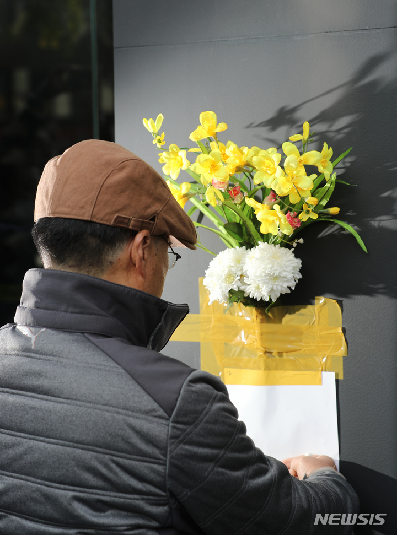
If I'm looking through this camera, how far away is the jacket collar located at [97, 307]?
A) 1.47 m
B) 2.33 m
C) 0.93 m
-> C
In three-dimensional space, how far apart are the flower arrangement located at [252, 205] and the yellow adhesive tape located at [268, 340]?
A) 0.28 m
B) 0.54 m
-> A
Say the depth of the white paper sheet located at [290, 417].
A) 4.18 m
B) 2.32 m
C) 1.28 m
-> C
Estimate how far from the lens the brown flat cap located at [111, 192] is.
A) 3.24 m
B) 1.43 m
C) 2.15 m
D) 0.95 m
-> D
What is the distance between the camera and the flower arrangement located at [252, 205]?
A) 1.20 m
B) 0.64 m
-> A
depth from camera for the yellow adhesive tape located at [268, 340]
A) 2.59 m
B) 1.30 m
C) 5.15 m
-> B
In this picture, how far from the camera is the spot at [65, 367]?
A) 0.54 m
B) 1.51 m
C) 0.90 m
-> C
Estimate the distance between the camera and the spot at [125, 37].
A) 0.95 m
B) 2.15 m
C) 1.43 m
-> C
